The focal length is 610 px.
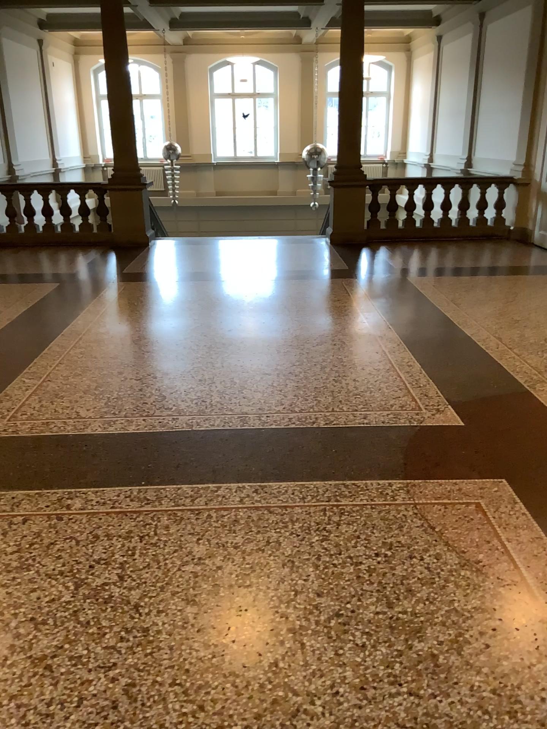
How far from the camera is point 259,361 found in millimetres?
4301

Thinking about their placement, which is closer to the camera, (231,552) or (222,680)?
(222,680)

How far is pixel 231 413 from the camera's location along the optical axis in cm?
351

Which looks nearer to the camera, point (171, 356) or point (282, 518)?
point (282, 518)

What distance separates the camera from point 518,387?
381 centimetres

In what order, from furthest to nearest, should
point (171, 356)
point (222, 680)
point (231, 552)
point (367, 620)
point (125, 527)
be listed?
point (171, 356)
point (125, 527)
point (231, 552)
point (367, 620)
point (222, 680)

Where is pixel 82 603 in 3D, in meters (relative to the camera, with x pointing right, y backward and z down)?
(-0.65, -2.07, 0.85)

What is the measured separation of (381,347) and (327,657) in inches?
116

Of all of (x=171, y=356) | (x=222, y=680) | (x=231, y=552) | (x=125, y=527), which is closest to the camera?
(x=222, y=680)

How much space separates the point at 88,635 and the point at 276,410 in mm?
1813

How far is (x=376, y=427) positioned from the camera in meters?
3.32

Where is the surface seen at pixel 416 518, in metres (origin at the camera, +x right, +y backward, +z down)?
(0.60, -2.52, 0.67)

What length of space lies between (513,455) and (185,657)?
6.21 feet

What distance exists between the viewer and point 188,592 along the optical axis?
2.12 meters

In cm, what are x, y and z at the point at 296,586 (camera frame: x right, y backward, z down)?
(8, -214, 81)

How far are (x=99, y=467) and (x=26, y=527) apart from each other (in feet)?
1.66

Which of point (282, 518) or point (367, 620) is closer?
point (367, 620)

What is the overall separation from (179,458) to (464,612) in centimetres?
152

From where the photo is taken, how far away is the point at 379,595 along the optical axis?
2.09 m

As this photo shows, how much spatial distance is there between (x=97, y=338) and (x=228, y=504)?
2.60 metres

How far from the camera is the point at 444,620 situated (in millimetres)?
1977

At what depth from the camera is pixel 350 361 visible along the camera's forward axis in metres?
4.28

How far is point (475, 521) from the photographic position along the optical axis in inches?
98.0
